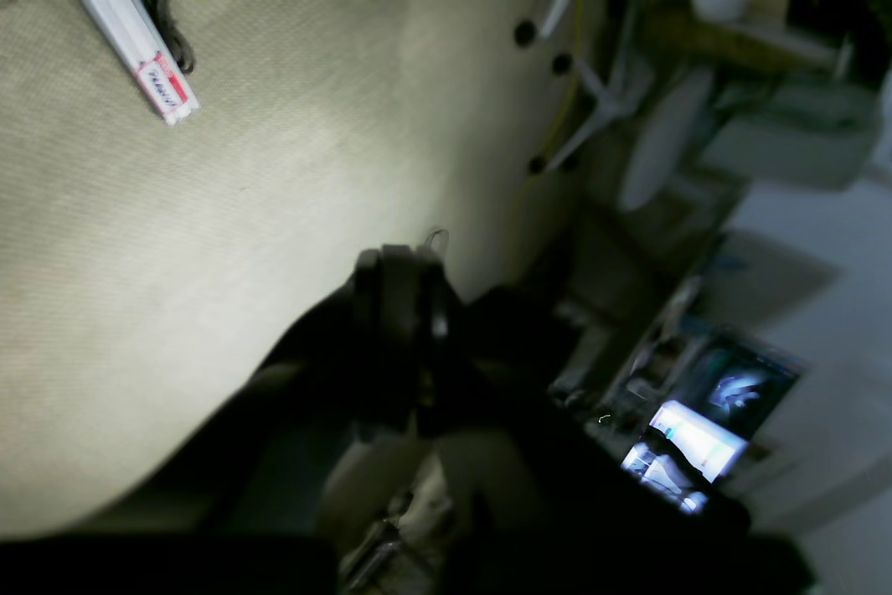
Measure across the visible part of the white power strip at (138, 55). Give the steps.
Actual size ~ 6.8 cm
Edge pixels: (124, 64), (164, 41)
Apparent size = sqrt((164 - 124)**2 + (64 - 41)**2) = 46 px
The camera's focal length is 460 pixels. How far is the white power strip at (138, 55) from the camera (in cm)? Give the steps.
Distance = focal length * actual size / apparent size = 460 * 6.8 / 46 = 68.0 cm
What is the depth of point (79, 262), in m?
0.782
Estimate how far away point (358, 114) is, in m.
1.055
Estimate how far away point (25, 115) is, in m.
0.631
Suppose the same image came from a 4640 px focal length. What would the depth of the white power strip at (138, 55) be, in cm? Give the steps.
Distance = focal length * actual size / apparent size = 4640 * 6.8 / 46 = 685.9 cm
